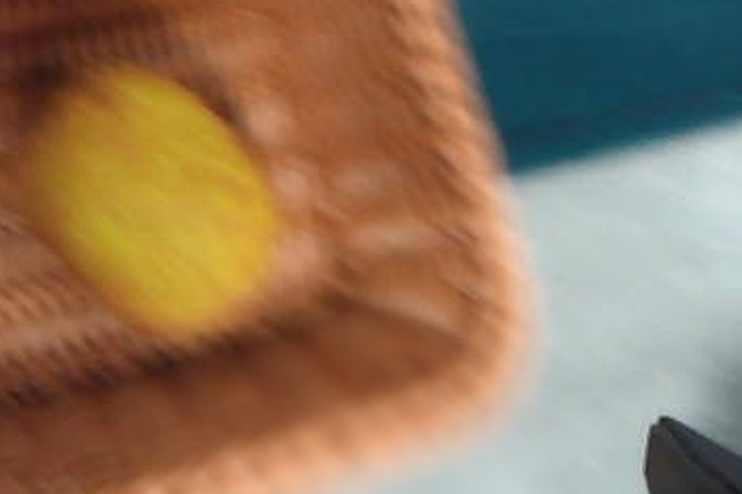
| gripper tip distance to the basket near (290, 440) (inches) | 4 |
